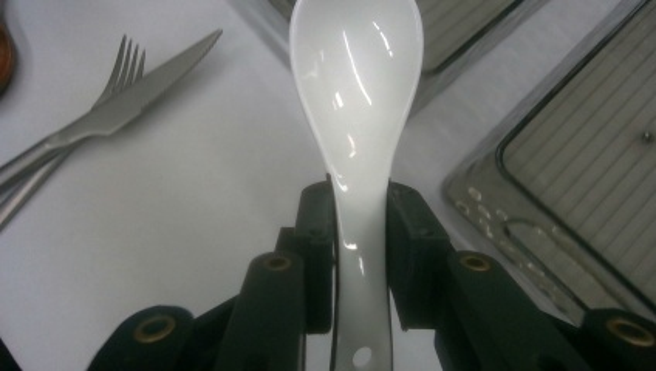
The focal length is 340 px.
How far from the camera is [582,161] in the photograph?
0.222 m

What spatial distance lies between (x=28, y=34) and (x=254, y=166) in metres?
0.186

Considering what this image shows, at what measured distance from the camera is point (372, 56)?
0.282ft

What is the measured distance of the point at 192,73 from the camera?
230mm

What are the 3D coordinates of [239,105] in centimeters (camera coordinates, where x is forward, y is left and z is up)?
(22.7, 6.0, 5.4)

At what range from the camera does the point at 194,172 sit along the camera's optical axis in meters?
0.219

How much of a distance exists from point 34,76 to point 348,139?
0.258m

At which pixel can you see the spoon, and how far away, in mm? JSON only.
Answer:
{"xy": [356, 93], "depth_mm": 85}

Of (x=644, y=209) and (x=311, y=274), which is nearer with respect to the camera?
(x=311, y=274)

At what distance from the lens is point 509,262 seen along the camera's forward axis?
0.209 meters

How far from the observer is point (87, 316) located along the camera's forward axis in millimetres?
203

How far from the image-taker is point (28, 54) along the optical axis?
9.09 inches

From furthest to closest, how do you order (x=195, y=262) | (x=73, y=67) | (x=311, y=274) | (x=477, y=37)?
(x=73, y=67) → (x=195, y=262) → (x=477, y=37) → (x=311, y=274)

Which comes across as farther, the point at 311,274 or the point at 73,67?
the point at 73,67

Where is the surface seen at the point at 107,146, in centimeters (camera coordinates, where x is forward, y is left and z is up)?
(22.1, 14.5, 2.6)

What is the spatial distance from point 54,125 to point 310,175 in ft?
0.570

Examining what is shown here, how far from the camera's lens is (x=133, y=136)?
222mm

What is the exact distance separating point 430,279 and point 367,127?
0.039 m
